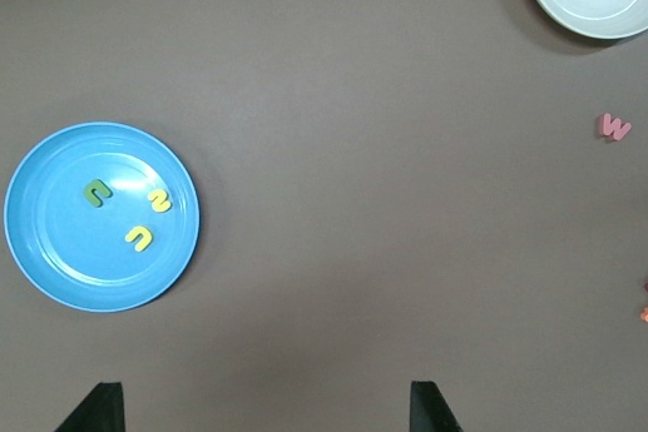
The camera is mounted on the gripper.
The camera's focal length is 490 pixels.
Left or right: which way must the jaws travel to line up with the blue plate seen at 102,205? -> left
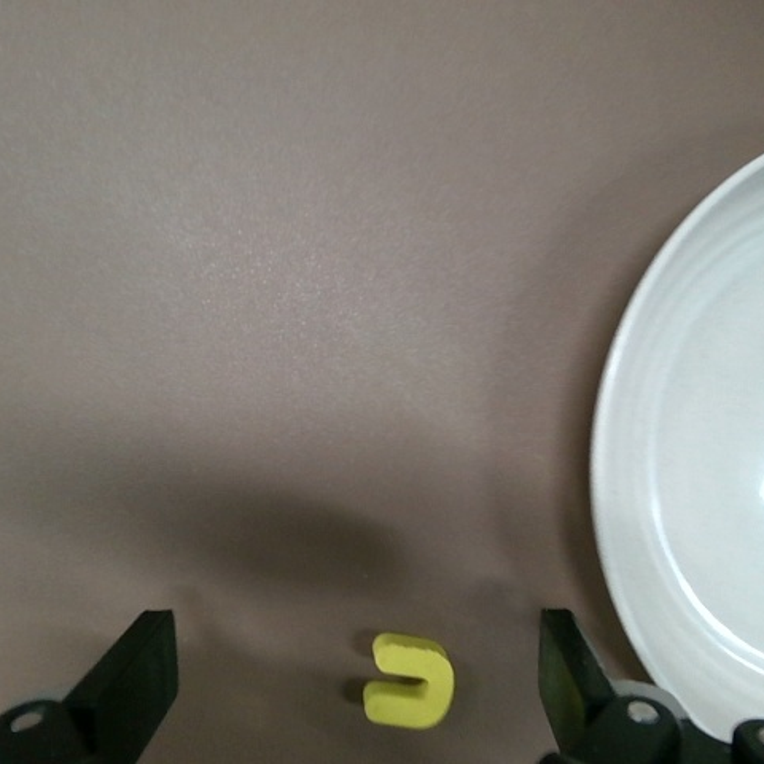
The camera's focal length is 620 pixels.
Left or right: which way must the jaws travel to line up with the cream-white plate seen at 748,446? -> right
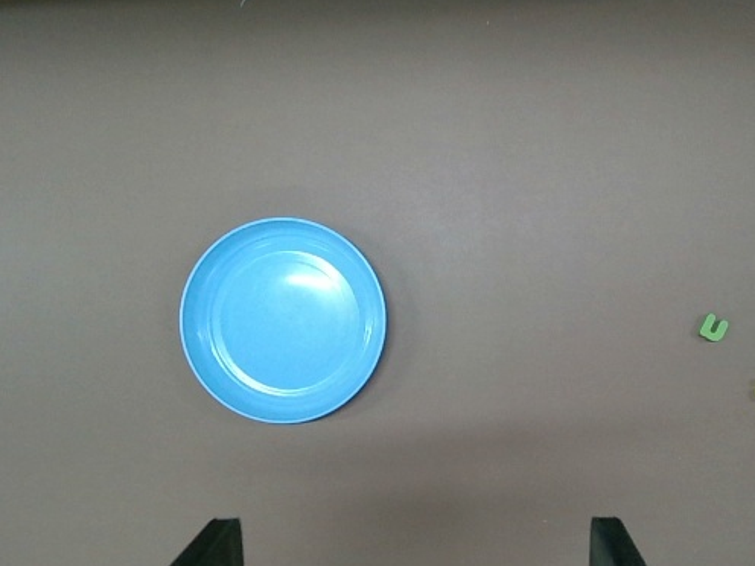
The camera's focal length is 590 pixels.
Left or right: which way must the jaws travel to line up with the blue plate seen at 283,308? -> left
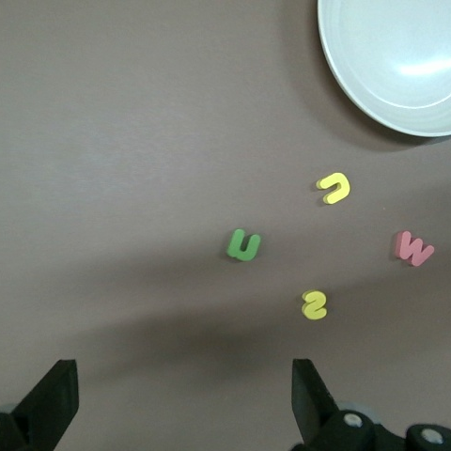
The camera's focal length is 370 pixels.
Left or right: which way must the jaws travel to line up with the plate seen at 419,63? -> right
